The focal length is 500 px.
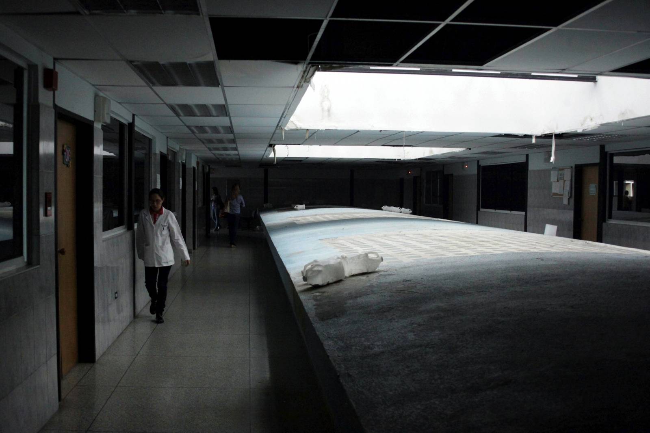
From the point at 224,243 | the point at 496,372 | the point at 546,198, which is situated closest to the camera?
the point at 496,372

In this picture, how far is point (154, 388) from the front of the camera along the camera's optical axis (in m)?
3.58

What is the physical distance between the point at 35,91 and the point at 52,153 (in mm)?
400

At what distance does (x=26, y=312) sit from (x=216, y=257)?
7946 mm

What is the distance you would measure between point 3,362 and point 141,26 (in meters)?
1.91

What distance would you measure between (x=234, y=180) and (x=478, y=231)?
15192 mm

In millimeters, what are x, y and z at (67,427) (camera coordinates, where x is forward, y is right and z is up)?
(2998, -1533, -1257)

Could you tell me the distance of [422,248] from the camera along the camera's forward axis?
14.0ft

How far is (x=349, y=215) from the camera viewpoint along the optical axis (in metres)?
9.13

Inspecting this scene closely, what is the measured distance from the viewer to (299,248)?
14.9 feet

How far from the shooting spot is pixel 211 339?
15.8 feet

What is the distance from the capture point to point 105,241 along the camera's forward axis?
455 cm

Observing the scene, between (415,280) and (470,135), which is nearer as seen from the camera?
(415,280)

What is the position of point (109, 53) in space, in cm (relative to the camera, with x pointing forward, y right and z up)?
(332, -142, 108)

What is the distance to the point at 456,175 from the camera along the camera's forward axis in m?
16.5

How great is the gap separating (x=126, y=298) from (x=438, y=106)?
5226 mm

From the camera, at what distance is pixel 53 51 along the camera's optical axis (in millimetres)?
3178

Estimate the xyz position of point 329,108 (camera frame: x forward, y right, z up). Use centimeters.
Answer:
(746, 7, 160)

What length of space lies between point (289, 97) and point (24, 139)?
2.59 meters

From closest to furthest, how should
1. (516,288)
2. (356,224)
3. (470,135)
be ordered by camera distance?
(516,288)
(356,224)
(470,135)

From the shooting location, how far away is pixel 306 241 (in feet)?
16.6

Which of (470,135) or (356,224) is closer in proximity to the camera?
(356,224)

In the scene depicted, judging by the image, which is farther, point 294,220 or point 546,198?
point 546,198
